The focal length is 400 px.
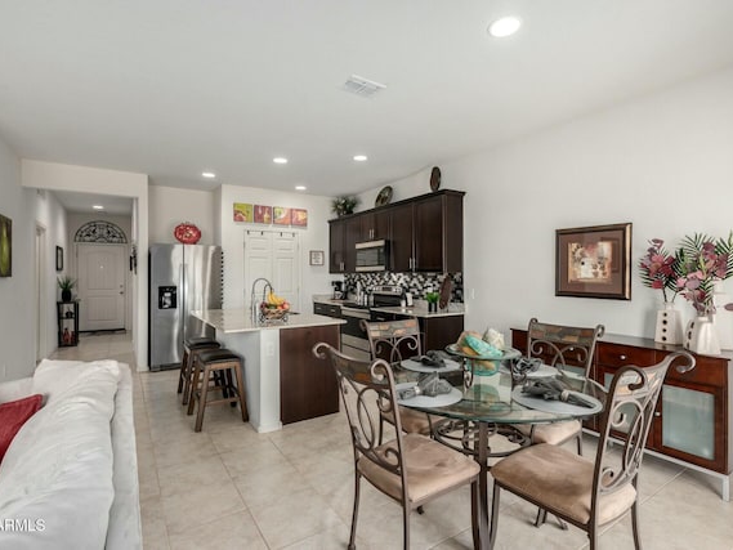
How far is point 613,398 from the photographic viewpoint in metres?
1.37

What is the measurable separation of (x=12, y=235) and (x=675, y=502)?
20.2 feet

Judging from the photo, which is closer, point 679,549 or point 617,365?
point 679,549

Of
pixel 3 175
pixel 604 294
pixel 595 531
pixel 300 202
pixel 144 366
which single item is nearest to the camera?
pixel 595 531

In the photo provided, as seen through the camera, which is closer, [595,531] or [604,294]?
[595,531]

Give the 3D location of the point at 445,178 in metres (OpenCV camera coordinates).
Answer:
(0.96, -1.18, 4.84)

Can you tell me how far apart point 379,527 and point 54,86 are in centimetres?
359

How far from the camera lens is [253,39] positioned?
7.46 feet

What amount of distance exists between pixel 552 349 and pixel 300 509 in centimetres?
222

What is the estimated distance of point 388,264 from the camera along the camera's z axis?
17.8 ft

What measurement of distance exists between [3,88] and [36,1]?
137 cm

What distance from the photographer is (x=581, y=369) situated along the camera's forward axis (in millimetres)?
3103

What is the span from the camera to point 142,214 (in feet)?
17.4

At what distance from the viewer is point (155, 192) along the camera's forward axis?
600cm

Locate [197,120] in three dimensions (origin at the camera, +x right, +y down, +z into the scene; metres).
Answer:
(-1.48, -1.35, 3.47)

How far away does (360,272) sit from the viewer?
604 cm

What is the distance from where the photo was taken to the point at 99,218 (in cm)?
886

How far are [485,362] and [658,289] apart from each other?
1594mm

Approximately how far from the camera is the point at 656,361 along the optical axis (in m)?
2.62

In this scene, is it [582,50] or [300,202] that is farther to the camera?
[300,202]

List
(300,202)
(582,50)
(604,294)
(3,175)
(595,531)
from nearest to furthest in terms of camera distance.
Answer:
1. (595,531)
2. (582,50)
3. (604,294)
4. (3,175)
5. (300,202)

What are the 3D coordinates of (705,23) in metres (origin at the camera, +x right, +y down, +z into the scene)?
(1.84, -1.36, 2.16)

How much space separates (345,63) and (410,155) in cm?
209
